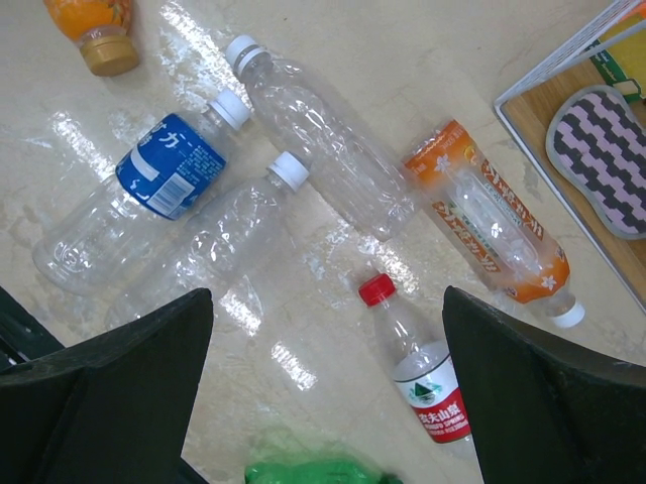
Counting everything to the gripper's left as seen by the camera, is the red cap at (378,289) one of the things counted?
no
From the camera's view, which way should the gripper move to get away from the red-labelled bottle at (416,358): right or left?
left
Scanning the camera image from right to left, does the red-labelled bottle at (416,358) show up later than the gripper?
no
